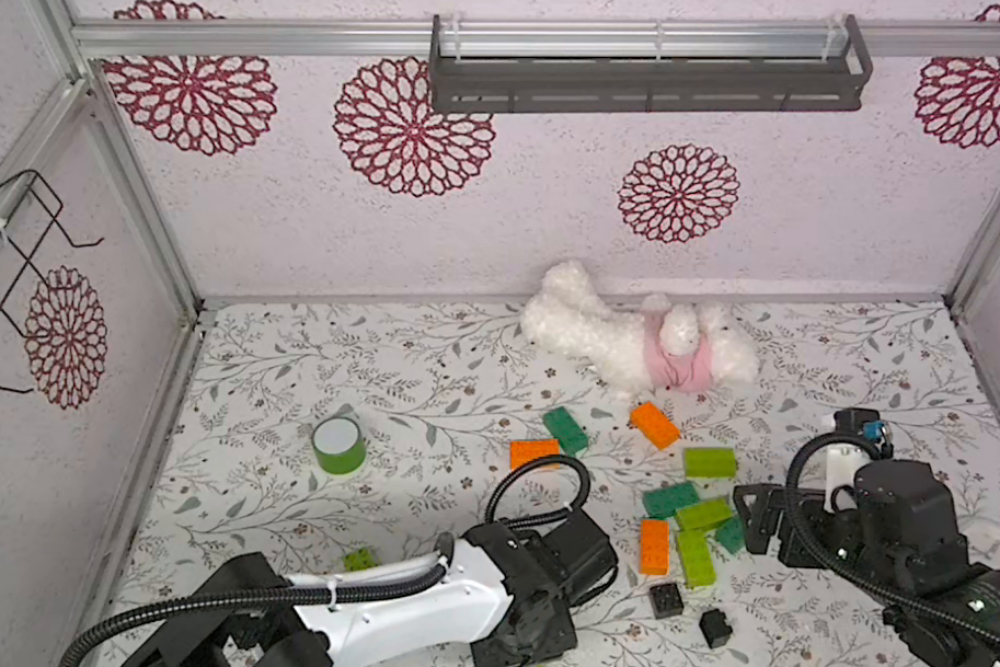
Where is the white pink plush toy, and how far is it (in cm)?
(654, 345), 104.7 cm
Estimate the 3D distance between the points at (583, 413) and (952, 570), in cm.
56.4
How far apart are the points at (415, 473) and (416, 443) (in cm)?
4.9
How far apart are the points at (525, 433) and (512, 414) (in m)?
0.036
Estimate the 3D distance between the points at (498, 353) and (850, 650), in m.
0.595
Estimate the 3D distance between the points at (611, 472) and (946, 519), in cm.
49.8
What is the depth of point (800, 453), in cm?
66.7
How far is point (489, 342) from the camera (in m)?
1.188
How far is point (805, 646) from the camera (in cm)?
90.2
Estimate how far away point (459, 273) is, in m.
1.248
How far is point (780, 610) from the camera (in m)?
0.927
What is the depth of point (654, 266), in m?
1.244
